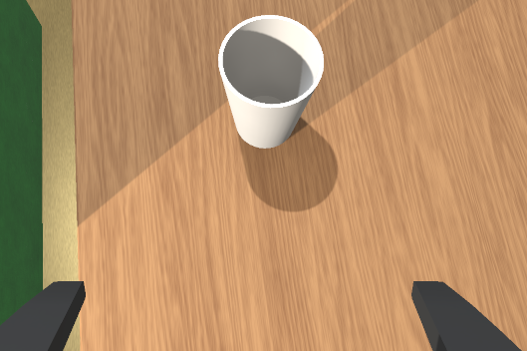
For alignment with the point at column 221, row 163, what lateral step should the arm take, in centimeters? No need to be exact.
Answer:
Approximately 3 cm left.
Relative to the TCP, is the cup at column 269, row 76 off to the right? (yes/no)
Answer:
yes
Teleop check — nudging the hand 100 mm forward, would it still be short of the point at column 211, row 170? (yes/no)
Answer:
yes
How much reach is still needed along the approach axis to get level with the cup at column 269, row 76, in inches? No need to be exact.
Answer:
14 in.
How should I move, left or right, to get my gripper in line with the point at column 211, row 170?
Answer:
I'd say left.
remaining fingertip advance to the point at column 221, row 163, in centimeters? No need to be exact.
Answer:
Estimated 32 cm.
